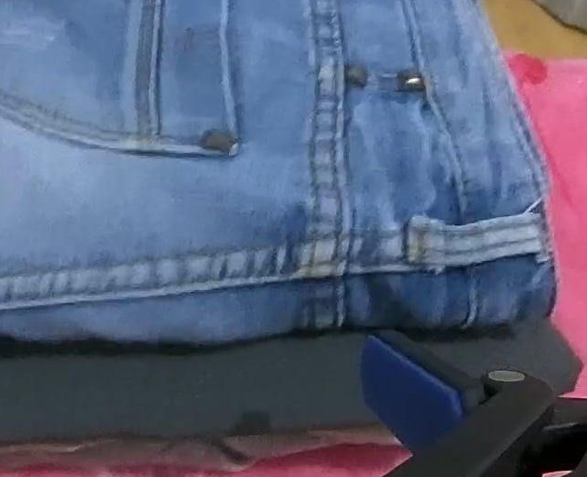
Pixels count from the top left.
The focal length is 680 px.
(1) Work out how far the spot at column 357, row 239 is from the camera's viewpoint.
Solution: 20.4 cm.
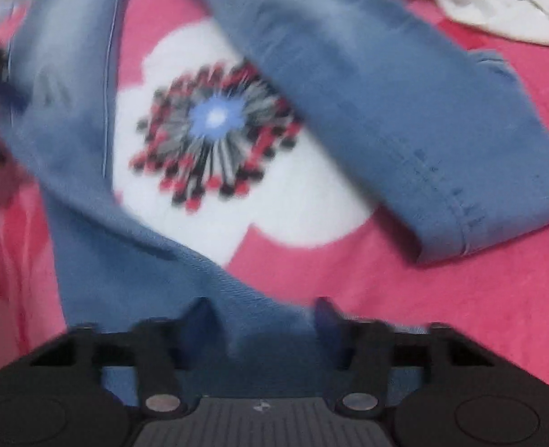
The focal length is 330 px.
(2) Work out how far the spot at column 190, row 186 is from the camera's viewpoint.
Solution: 21.6 cm.
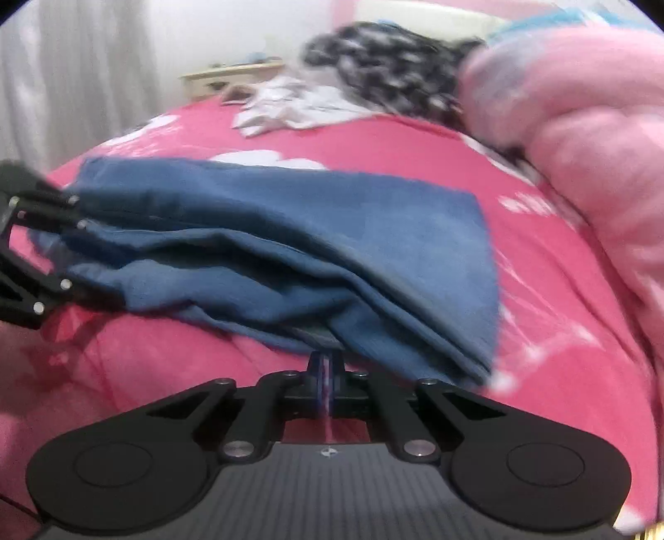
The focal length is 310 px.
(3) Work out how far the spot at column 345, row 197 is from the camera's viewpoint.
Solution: 24.0 cm.
